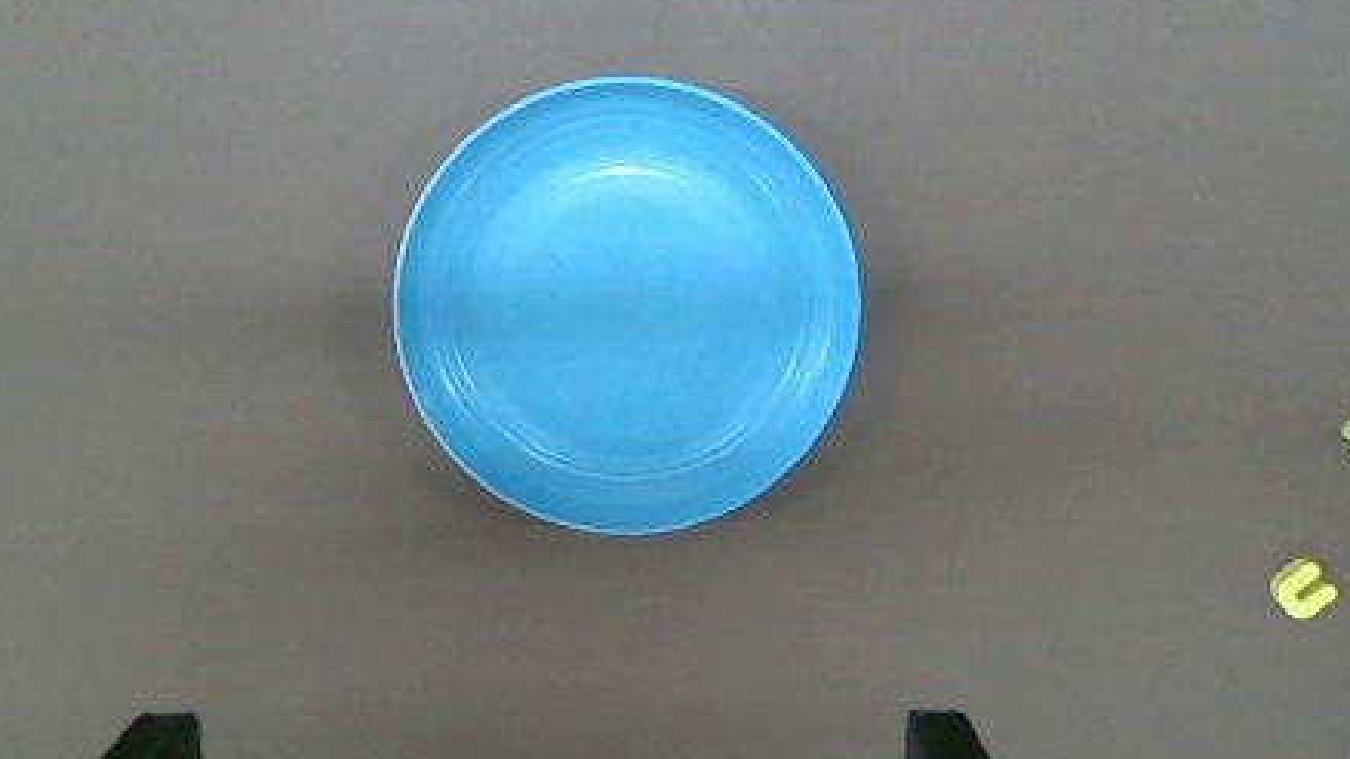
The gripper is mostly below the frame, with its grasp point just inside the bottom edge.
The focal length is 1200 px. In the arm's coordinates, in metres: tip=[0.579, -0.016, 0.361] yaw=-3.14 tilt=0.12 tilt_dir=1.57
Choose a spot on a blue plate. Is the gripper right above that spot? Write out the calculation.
Blue plate: at (628, 302)
Spot straight below the gripper: (609, 257)
Error right in the image ≈ 0.008 m
Error up in the image ≈ -0.020 m
Image right, in the arm's axes = (cos(yaw), sin(yaw)) = (cos(-3.14), sin(-3.14)) = (-1.000, -0.002)
Image up, in the arm's axes = (-sin(yaw), cos(yaw)) = (0.002, -1.000)
Move = error right × image right + error up × image up = 0.008 × (-1.000, -0.002) + (-0.020) × (0.002, -1.000) = (-0.008, 0.020) m
Goal = tip + move = (0.579, -0.016) + (-0.008, 0.020) = (0.571, 0.004) m
Length of the move = √((-0.008)² + 0.020²) = 0.022 m
Lined up (within 0.02 m)? 0.022 ≥ 0.02, so no
